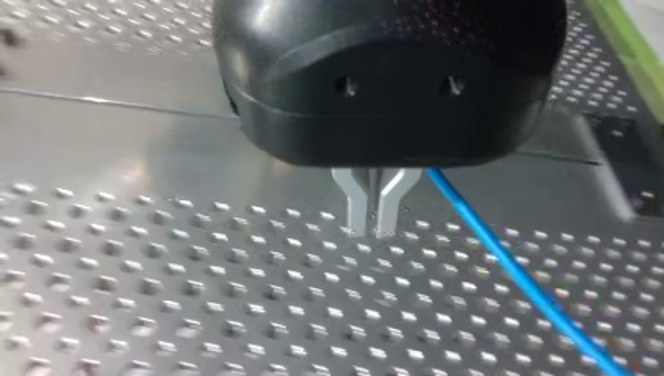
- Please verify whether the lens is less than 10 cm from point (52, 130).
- no
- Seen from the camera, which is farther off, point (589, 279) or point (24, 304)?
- point (589, 279)
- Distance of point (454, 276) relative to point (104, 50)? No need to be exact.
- ~27 cm
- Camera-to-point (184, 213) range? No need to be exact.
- ~26 cm
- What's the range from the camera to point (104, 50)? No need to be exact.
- ~32 cm
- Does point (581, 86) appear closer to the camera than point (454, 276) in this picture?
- no
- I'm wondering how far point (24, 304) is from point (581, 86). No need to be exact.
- ~44 cm
